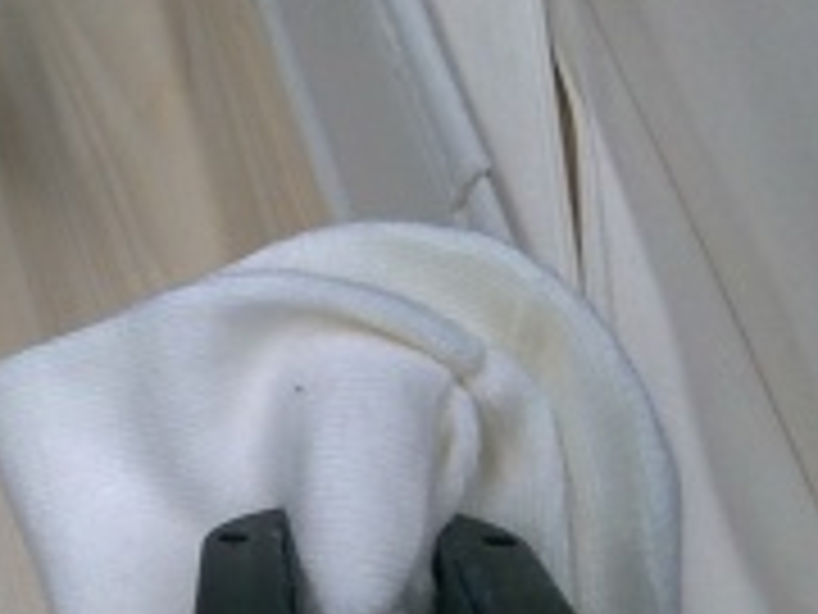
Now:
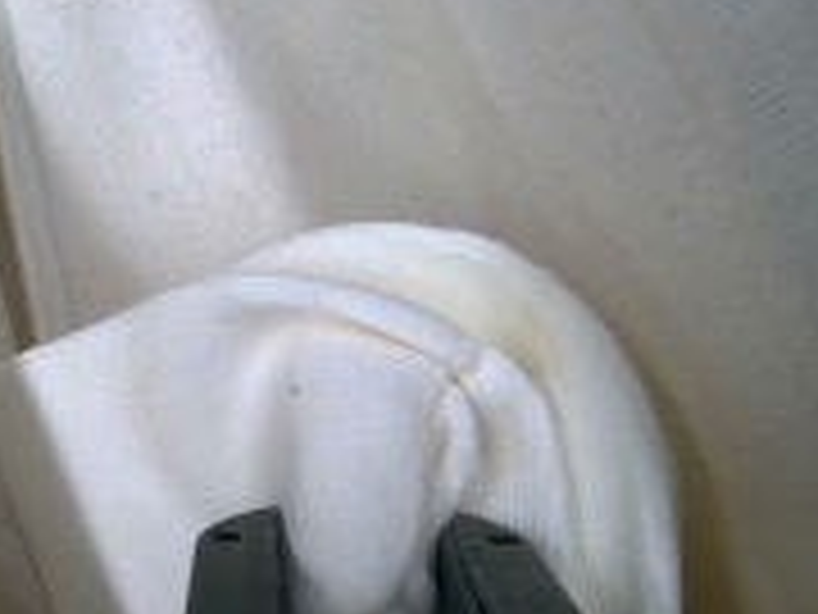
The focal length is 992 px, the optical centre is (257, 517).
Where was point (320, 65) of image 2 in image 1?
[785, 572]
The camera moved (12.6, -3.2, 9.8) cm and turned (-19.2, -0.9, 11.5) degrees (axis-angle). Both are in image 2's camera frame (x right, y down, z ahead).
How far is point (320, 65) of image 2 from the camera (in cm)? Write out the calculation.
Match in image 1: (785, 572)
Lens distortion: small
With the camera's turn undone = (785, 572) rotated by (19.2, 0.9, -11.5) degrees = (802, 115)
Parallax in x = 802 − 320 = 482 px
Pixels from centre = 802 − 257 = 545 px
Depth = (focal length × move right − pixels from centre × move ahead) ÷ parallax = (992 × 12.6 − 545 × 9.8) ÷ 482 = (12499.2 − 5341) ÷ 482 = 7158.2 ÷ 482 = 14.9 cm
